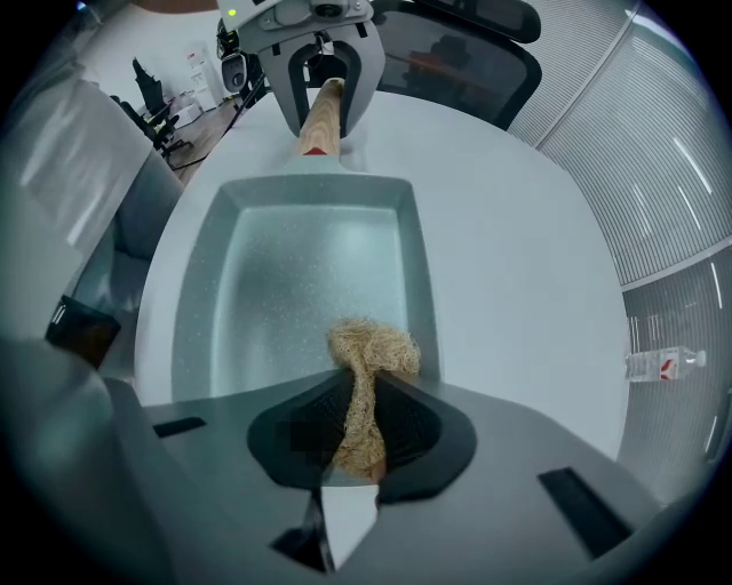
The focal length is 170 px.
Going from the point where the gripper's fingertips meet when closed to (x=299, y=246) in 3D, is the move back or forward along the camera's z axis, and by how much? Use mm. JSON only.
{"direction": "forward", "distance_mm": 24}

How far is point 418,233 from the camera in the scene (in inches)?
4.41

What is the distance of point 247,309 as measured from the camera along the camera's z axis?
112 mm

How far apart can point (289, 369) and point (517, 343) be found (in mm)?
191

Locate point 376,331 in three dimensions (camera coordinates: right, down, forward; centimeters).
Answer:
(0.5, 3.0, 11.8)

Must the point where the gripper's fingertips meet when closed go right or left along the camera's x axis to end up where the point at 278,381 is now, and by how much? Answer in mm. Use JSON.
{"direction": "left", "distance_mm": 54}

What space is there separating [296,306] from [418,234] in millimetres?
98

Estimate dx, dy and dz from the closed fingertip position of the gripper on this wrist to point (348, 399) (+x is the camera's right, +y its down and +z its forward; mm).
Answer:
(-6, 13, -14)

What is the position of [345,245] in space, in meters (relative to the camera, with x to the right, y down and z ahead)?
(-0.019, -0.035, 0.135)

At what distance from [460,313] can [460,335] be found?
1.7 centimetres

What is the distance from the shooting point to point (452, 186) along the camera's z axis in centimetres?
17.3

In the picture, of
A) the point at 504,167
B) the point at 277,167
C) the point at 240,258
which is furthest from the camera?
the point at 504,167

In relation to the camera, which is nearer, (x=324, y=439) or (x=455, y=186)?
(x=324, y=439)

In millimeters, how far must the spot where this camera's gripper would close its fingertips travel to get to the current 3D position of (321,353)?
27

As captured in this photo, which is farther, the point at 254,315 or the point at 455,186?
the point at 455,186

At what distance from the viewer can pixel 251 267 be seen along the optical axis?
0.396ft

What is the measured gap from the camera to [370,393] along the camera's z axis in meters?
0.095

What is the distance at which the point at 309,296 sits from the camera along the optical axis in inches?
4.72

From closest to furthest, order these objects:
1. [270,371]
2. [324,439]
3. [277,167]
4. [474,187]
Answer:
[324,439], [270,371], [277,167], [474,187]

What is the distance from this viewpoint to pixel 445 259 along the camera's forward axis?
14.3cm

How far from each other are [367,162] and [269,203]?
4.56 inches

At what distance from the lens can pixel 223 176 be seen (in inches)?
5.86

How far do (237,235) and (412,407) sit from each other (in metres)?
0.177

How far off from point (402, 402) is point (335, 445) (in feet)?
0.161

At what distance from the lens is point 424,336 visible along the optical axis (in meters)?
0.102

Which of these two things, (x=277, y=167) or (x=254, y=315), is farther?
(x=277, y=167)

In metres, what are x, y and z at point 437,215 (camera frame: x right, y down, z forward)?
(0.067, -0.073, 0.158)
